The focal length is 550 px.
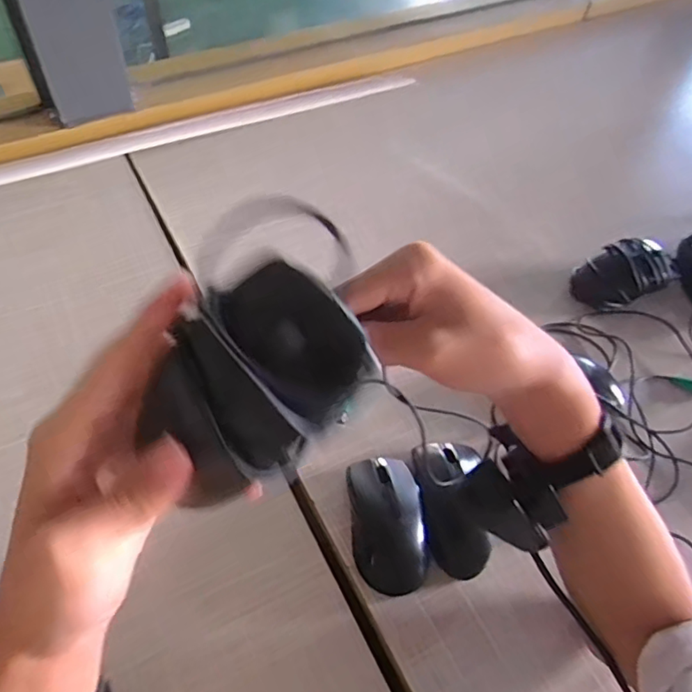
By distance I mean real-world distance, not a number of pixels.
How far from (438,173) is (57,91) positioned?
1.552ft

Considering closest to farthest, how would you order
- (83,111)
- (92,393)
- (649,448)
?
(92,393)
(649,448)
(83,111)

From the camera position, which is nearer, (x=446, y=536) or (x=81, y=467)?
(x=81, y=467)

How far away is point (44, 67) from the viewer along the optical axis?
627mm

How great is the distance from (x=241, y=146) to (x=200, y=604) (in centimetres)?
58.1

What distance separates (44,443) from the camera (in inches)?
7.35

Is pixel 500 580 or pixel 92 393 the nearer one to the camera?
pixel 92 393

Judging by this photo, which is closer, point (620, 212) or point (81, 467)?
point (81, 467)

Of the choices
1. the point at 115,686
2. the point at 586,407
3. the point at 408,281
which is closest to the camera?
the point at 408,281

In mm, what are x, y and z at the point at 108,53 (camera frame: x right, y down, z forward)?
(-284, -347, 657)

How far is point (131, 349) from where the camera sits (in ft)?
0.619

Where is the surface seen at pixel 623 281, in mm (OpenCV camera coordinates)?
(294, -67, 617)

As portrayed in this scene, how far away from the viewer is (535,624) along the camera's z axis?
42.2 cm

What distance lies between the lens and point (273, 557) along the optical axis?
0.435 metres

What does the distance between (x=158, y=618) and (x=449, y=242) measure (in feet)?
1.703

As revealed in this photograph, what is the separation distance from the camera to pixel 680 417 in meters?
0.547

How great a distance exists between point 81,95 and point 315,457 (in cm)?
53.8

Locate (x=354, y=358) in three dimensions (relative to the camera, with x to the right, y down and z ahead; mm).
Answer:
(2, 5, 188)

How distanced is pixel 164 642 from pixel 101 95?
631 mm

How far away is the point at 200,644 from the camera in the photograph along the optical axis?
0.397m

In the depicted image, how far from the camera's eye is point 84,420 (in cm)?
19.0

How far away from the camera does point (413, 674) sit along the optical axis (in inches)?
15.46

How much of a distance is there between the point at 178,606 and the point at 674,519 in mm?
429
